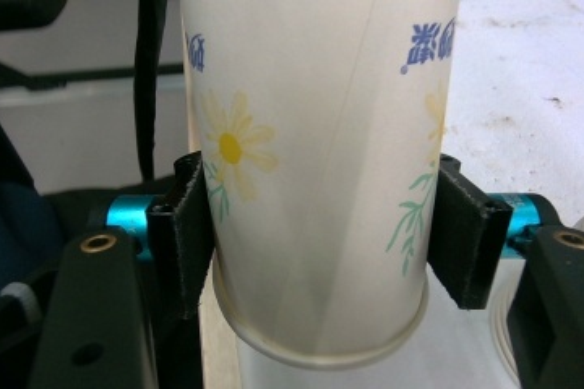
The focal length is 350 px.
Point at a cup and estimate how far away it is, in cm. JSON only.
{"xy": [315, 162], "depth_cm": 7.2}
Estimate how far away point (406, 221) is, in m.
0.080
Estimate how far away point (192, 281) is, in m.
0.086
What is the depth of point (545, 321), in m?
0.066
